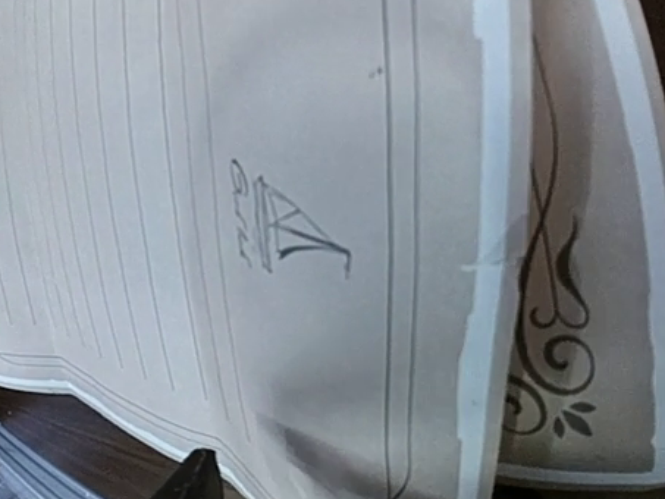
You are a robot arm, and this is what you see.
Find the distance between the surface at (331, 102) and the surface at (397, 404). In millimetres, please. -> about 49 millimetres
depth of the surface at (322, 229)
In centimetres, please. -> about 8.0 centimetres
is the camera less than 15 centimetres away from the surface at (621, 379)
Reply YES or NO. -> YES
